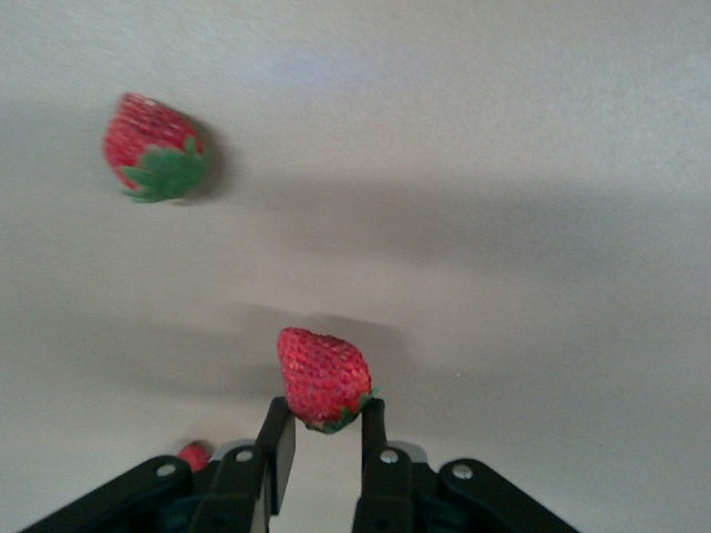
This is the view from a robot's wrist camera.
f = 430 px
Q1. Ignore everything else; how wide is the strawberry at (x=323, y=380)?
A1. Approximately 1.3 inches

